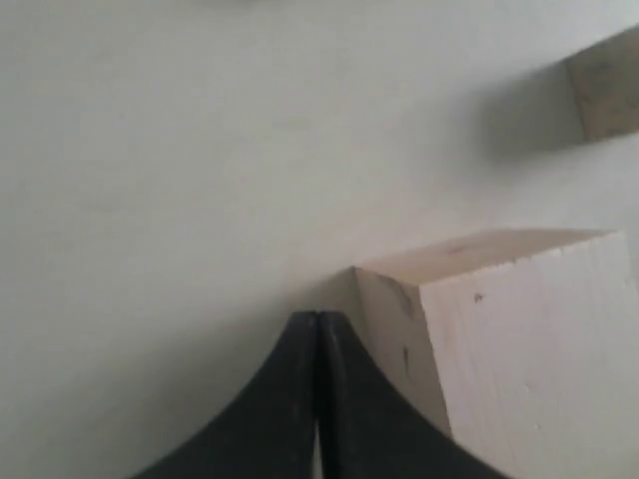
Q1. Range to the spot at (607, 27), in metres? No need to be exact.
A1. 0.27

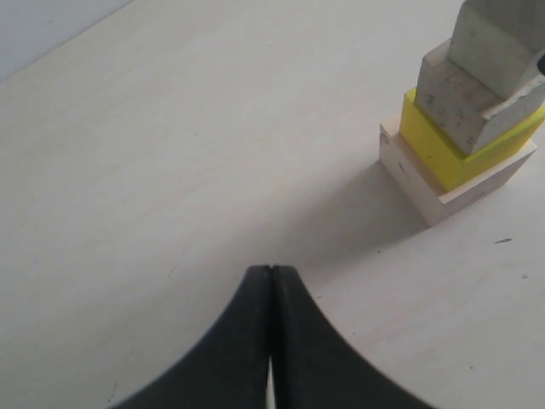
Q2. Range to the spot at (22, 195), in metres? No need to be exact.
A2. 0.50

